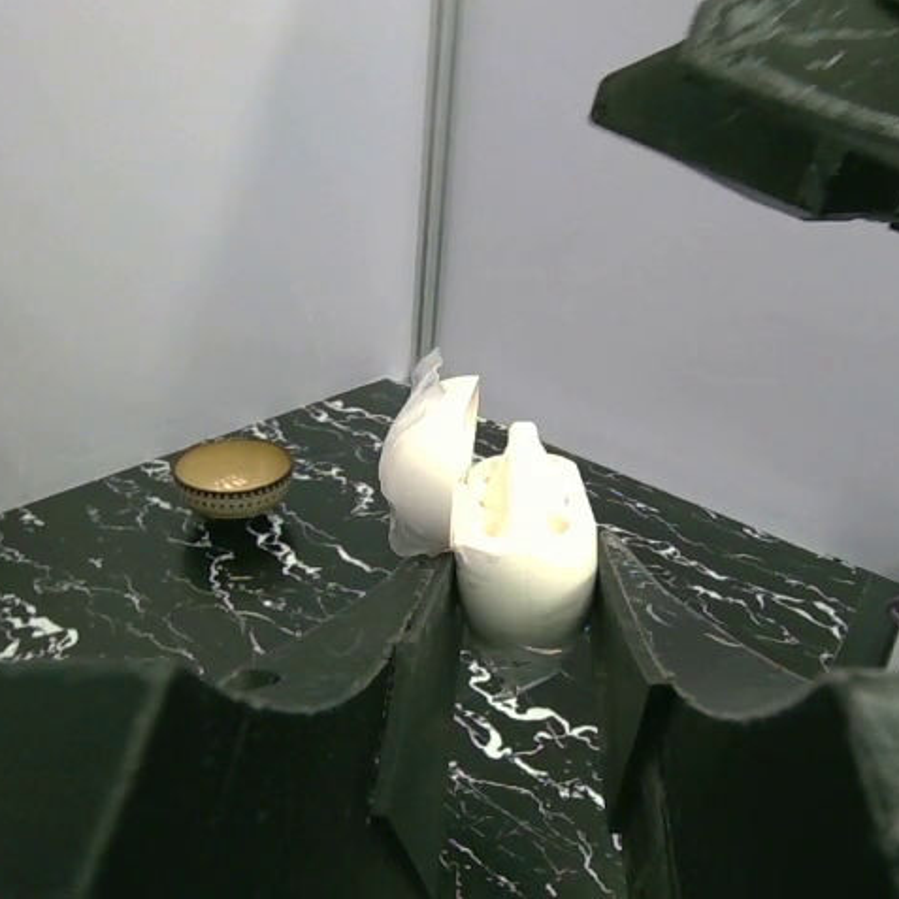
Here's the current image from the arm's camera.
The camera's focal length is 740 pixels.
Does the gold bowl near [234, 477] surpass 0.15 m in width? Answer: No
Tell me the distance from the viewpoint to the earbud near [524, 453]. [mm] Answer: 130 mm
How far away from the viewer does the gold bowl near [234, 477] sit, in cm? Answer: 72.3 cm
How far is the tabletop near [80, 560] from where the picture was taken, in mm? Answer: 645 mm
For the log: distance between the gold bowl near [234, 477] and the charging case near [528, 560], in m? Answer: 0.677 m
